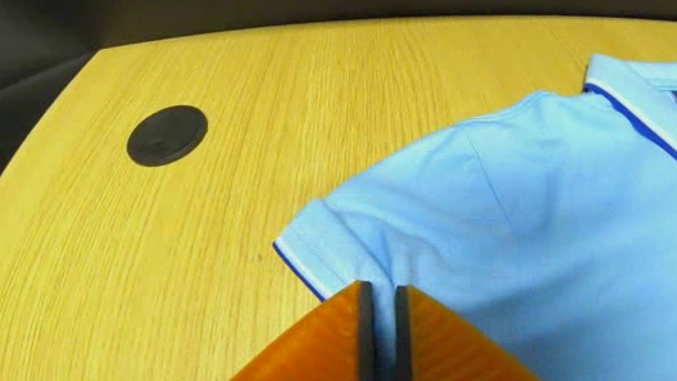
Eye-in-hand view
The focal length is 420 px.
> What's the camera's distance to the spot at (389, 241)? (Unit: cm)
Approx. 15.8 centimetres.
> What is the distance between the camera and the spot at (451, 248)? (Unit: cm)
Approx. 15.7 centimetres.
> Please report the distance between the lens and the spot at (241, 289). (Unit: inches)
Approx. 5.8 inches.
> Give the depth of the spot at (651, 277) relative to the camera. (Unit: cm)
Approx. 13.3 centimetres.
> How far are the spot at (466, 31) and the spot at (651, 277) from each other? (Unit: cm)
Approx. 21.0 centimetres.
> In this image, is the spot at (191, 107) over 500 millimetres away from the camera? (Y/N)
N.
